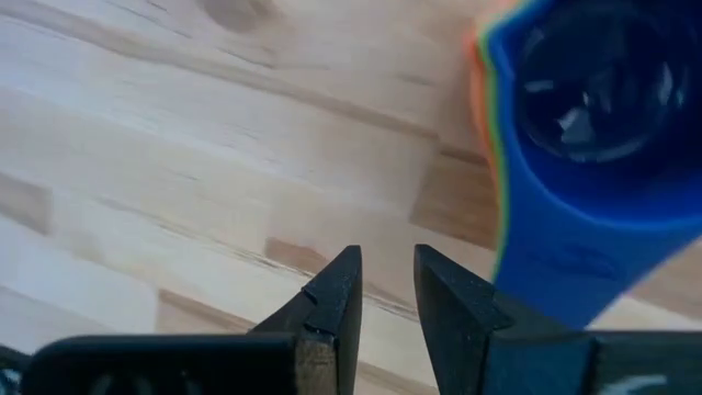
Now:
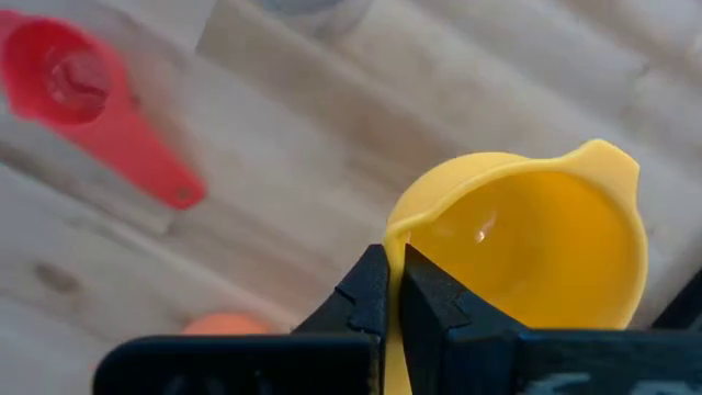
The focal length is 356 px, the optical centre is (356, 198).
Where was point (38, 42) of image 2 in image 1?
out of view
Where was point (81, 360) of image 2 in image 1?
[291, 161]
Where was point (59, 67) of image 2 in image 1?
out of view
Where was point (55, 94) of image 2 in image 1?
out of view
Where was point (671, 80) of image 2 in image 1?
out of view
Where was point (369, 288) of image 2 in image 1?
on the gripper
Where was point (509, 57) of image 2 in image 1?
out of view
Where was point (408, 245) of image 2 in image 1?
on the gripper
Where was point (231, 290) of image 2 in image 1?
out of view
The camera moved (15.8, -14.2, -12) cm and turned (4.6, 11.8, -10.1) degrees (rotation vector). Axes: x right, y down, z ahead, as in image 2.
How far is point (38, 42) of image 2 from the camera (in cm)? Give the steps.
Match in image 1: out of view, so can't triangulate
Depth ~ 20.1 cm
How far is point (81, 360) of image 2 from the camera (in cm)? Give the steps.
Match in image 1: (291, 161)
Lens distortion: small
Without the rotation = (291, 161) rotated by (-4.6, -11.8, 10.1) degrees = (218, 170)
Shift in y = 170 - 360 = -190 px
Pixels from centre = 170 - 198 = -28 px
Depth = (focal length * move down - pixels from centre * move ahead) / shift = (356 * (-14.2) - (-28) * (-12)) / (-190) = (-5055.2 - 336) / (-190) = -5391.2 / (-190) = 28.4 cm
